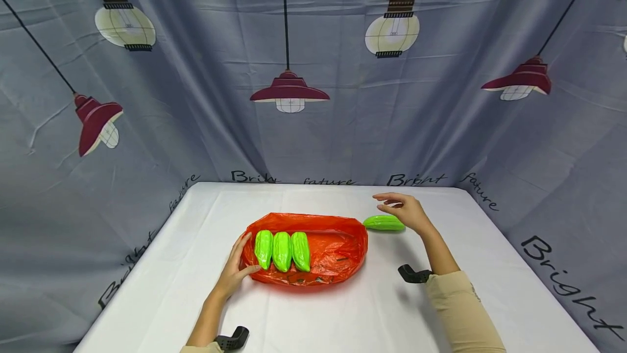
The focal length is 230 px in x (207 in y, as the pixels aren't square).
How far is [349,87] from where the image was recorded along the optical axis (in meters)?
0.595

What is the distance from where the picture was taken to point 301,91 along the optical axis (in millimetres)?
590

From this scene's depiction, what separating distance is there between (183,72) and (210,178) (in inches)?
16.14

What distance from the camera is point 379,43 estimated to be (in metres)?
0.526

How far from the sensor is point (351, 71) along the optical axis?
1.861 feet

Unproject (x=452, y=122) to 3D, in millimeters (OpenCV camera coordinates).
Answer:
(425, -176, 677)

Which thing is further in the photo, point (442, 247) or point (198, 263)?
point (198, 263)

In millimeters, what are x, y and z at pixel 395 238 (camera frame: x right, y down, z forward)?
(247, 194, 653)

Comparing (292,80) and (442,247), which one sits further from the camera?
(292,80)

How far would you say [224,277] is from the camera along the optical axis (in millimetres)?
491

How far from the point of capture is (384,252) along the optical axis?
62.0 centimetres

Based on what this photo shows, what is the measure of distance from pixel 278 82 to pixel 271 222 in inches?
15.94

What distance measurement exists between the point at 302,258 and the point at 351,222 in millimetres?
160

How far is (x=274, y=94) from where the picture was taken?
593 mm

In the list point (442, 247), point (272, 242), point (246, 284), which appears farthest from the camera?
point (272, 242)

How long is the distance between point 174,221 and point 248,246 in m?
0.303

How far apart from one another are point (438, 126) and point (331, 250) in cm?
50.7

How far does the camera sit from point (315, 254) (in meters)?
0.608

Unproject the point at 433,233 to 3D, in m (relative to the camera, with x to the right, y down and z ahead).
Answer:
(0.245, 0.124, 0.450)

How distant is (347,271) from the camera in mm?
508

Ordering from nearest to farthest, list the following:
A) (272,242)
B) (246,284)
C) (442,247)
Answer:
(442,247) → (246,284) → (272,242)

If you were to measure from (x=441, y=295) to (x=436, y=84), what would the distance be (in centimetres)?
54.5
